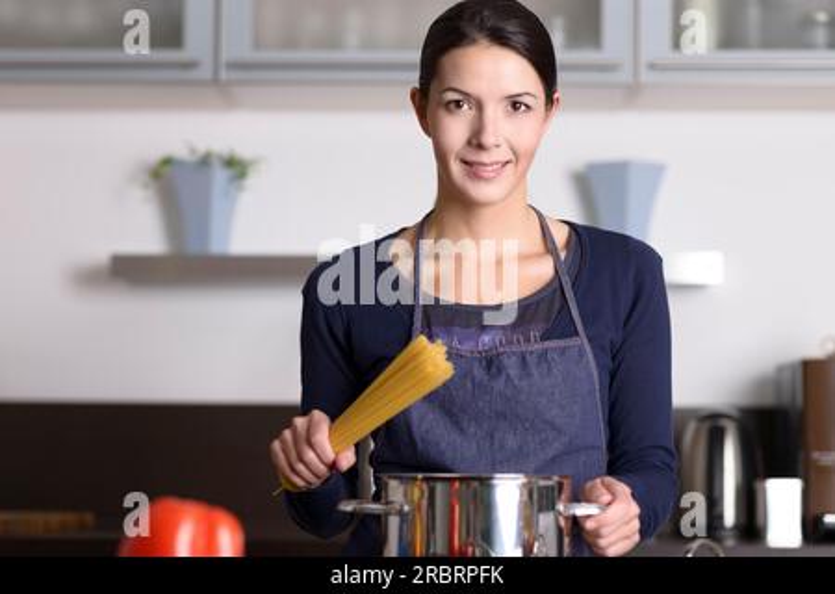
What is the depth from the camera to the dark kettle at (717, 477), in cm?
305.5
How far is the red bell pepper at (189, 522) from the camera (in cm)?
87.3
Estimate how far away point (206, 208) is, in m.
3.293
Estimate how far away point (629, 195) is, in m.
3.258
